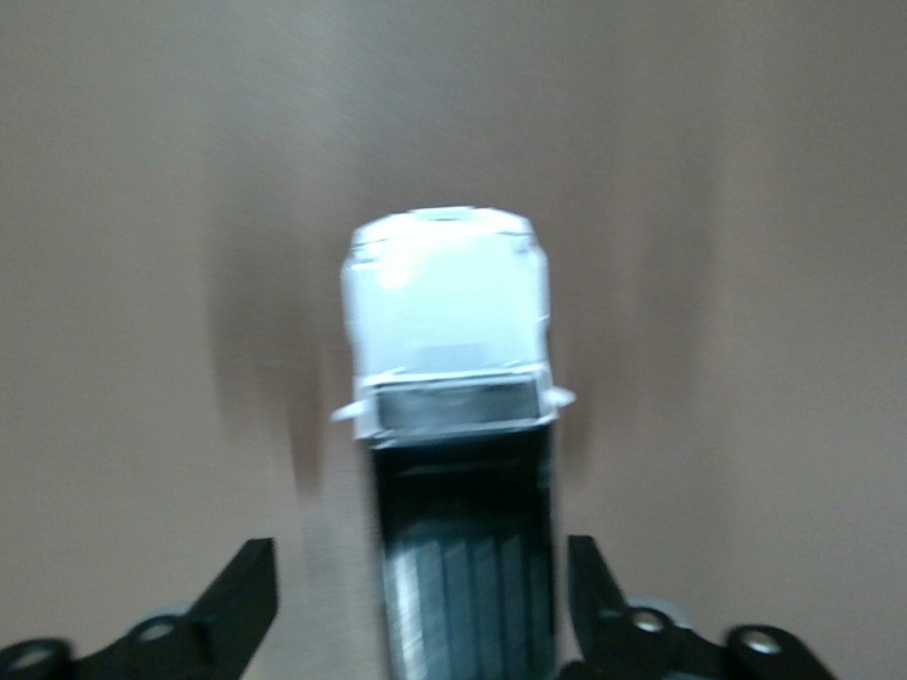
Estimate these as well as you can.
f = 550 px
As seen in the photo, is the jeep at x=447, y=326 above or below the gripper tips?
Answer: above
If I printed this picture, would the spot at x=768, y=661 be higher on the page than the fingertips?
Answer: no
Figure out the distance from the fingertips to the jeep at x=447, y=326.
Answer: 3.0 inches
